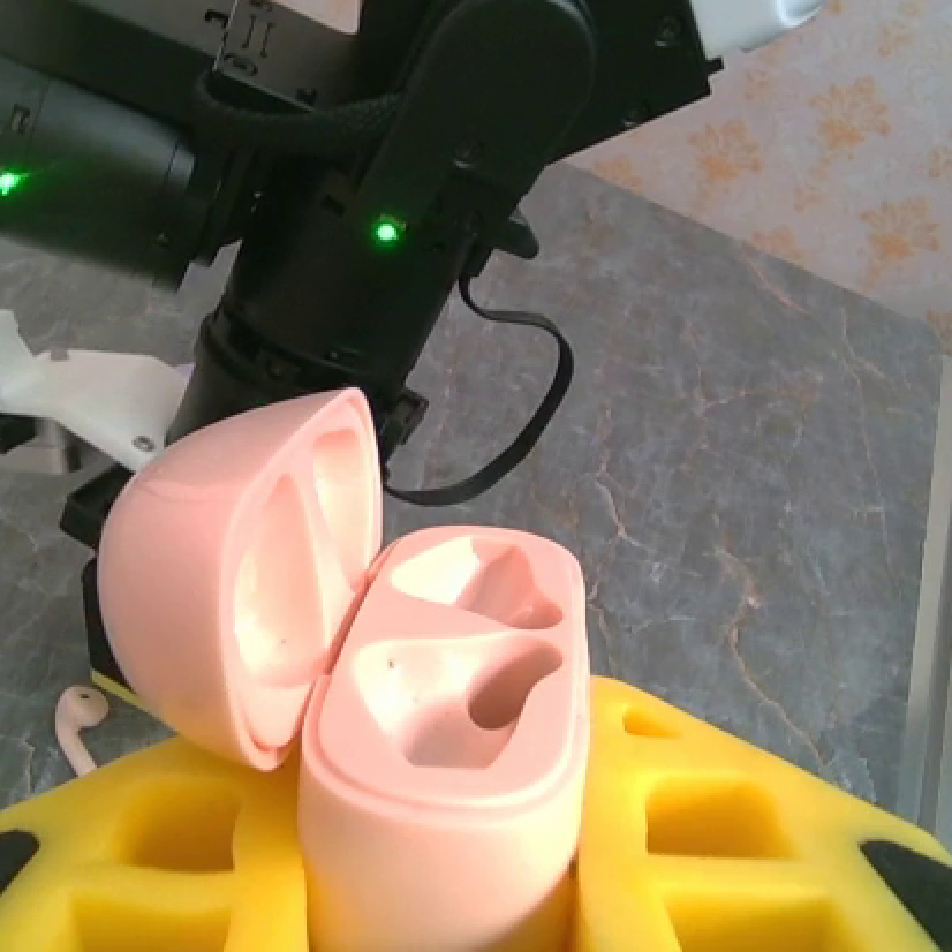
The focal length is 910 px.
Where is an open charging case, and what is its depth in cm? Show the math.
Position in the image: (443, 745)
Edges: (207, 428), (567, 910)
Size in pixels = sqrt((567 - 207)**2 + (910 - 428)**2) = 602 px
Physical size ~ 4.4 cm
Depth = focal length * physical size / size in pixels = 910 * 4.4 / 602 = 6.7 cm
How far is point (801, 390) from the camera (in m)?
0.549
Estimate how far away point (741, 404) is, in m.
0.525
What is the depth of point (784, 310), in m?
0.615
